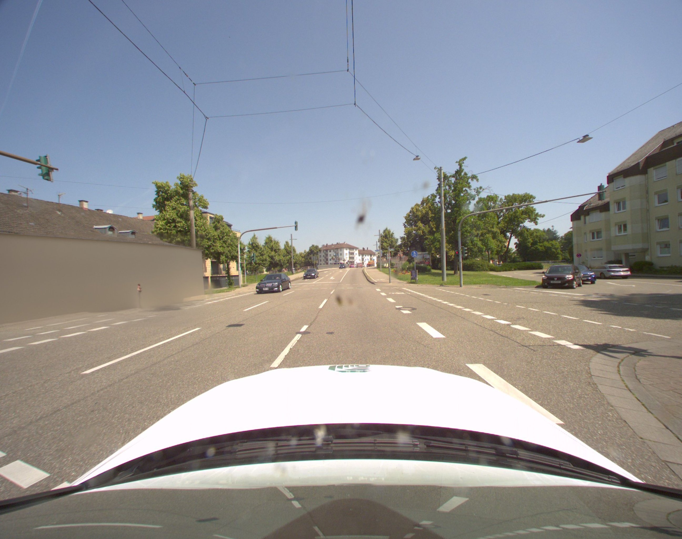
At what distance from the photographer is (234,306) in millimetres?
12285

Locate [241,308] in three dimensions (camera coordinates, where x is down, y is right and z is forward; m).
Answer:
(1.77, -4.57, 11.23)

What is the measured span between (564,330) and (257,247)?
39154 mm

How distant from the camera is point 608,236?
1386 inches

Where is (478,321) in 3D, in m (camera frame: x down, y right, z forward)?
(1.50, 3.75, 7.23)

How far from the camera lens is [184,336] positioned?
6452 mm

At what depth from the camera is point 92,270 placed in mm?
26800

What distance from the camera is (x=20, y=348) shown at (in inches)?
240

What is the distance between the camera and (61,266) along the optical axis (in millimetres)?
24252

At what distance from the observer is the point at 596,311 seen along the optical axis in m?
8.32

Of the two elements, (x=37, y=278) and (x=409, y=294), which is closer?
(x=409, y=294)

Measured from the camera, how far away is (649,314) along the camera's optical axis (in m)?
7.54

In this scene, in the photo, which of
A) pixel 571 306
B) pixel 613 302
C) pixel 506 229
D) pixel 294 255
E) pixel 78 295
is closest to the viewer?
pixel 571 306

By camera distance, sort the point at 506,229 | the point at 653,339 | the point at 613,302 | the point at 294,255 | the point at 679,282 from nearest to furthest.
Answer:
the point at 653,339 → the point at 613,302 → the point at 679,282 → the point at 294,255 → the point at 506,229

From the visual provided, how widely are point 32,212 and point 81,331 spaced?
29678 mm

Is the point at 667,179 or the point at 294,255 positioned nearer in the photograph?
the point at 667,179

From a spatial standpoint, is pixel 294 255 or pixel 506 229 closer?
pixel 294 255

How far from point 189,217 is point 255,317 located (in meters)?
19.2

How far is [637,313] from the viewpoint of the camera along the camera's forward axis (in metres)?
7.83

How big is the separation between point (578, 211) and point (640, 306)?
144ft

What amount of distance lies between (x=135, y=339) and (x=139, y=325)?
2451 millimetres

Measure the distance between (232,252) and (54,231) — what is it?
15781 millimetres

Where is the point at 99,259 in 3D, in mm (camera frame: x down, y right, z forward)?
(-945, -27741, 28694)
